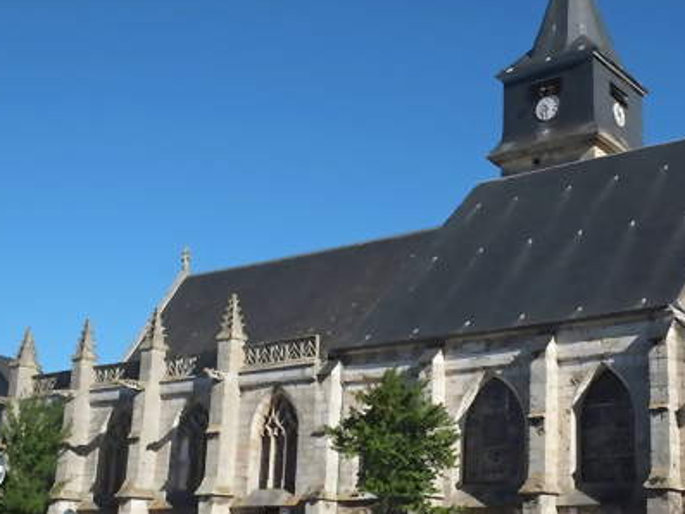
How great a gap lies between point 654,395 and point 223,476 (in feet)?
47.1

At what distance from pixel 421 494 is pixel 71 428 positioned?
658 inches

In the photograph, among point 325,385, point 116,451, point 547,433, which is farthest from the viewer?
point 116,451

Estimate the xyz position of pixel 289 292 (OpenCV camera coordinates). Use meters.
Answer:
(-1.91, 1.27, 38.28)

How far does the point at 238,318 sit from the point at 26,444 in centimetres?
893

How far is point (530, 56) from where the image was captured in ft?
140

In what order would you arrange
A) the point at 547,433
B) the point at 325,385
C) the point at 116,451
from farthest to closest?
the point at 116,451
the point at 325,385
the point at 547,433

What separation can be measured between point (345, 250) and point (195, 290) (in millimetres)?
7863

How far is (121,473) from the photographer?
37840mm

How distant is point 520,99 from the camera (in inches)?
1635

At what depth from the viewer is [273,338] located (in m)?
35.8

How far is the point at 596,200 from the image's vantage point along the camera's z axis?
31.7 m

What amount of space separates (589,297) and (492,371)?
10.8ft

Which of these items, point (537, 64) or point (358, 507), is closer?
point (358, 507)

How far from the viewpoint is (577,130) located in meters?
38.9

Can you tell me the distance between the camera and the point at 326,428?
28721mm

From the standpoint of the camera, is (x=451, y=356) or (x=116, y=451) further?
(x=116, y=451)

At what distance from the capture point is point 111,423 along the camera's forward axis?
38506mm

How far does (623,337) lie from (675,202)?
5369mm

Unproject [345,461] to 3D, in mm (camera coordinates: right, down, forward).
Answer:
(107, 5859, 30522)

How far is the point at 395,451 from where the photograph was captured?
26246mm

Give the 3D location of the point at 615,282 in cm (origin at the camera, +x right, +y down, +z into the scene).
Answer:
(713, 66, 2742)

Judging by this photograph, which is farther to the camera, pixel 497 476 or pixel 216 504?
pixel 216 504
